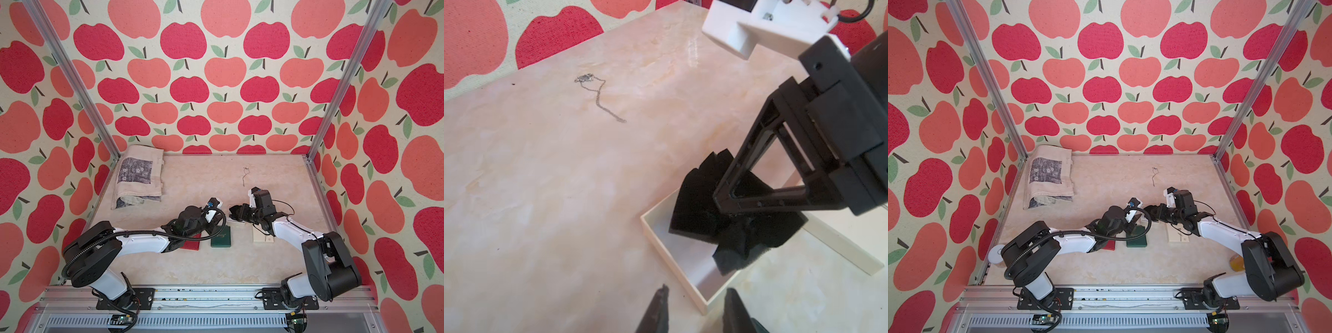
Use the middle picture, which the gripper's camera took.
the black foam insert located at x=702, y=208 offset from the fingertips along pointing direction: 8.1 cm
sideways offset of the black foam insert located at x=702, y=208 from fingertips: 0.4 cm right
